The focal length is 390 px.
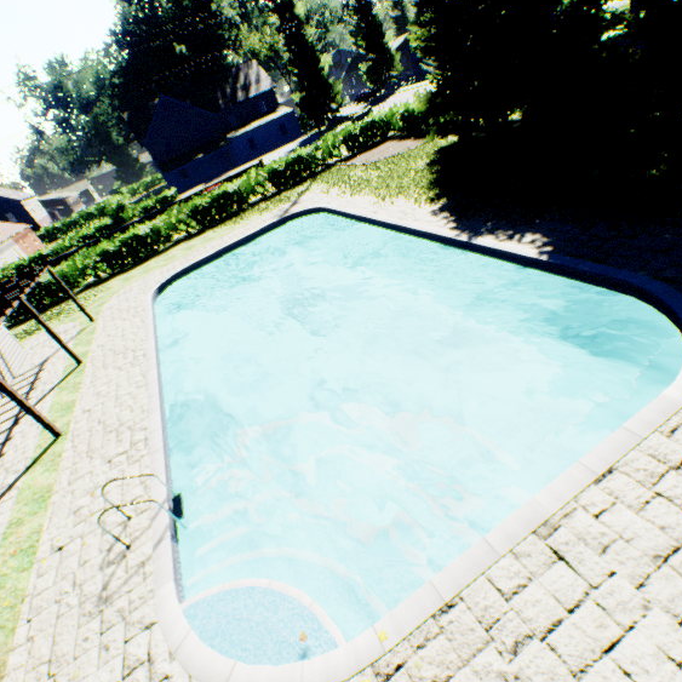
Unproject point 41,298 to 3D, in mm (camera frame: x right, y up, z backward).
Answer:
(-18954, 2678, -24856)

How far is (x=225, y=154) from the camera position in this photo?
192ft

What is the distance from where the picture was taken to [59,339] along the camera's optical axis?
46.7ft

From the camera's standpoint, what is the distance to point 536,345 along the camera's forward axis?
10123mm

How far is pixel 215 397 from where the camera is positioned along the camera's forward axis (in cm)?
1440

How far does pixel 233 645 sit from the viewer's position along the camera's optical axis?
4.99 m

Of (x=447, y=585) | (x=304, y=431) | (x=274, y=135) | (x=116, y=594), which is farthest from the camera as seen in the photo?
(x=274, y=135)

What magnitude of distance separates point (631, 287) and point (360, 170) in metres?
20.0

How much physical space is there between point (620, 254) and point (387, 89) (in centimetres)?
7006

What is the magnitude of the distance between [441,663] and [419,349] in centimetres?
865

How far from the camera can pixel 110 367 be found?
1353 cm

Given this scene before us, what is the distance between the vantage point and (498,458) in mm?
7854

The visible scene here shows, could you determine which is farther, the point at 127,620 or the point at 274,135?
the point at 274,135

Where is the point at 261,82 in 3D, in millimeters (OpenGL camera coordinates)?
(-11856, 38275, -58017)

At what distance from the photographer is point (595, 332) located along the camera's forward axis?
29.7ft

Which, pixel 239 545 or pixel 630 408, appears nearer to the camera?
pixel 239 545

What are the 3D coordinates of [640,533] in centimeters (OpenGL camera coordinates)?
(335, -216, -428)

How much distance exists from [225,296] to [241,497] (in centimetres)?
1508

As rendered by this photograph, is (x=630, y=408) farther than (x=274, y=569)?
Yes

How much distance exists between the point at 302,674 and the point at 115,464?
6.61 m

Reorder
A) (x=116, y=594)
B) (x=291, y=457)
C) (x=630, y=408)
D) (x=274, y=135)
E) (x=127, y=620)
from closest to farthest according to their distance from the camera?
(x=127, y=620) → (x=116, y=594) → (x=630, y=408) → (x=291, y=457) → (x=274, y=135)

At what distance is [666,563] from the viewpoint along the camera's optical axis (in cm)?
399

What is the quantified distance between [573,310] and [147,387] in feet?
38.3
